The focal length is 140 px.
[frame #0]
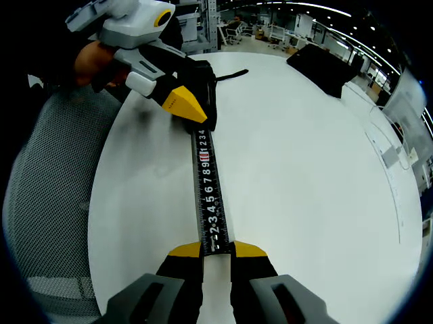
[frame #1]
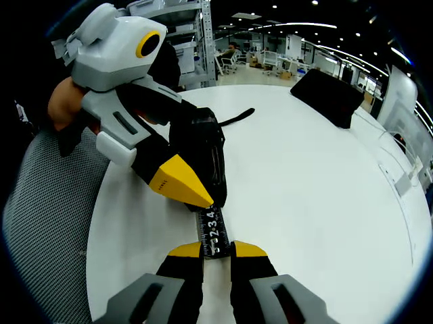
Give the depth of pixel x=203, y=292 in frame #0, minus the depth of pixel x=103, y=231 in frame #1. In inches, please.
-1.1 in
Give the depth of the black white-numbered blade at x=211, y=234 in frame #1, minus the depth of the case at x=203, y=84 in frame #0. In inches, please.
-1.6 in
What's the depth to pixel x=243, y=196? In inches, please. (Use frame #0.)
5.8 in
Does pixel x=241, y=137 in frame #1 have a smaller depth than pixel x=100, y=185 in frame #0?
no
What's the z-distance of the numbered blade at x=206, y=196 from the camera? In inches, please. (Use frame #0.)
4.9 in
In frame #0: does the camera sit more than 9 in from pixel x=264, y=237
no
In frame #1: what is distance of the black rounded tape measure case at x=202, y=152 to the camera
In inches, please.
4.7 in
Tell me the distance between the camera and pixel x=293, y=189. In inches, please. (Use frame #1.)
6.3 in
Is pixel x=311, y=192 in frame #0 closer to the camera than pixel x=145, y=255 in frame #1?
no
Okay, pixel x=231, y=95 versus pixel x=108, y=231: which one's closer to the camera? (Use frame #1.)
pixel x=108, y=231
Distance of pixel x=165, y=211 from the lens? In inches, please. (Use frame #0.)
5.6 in
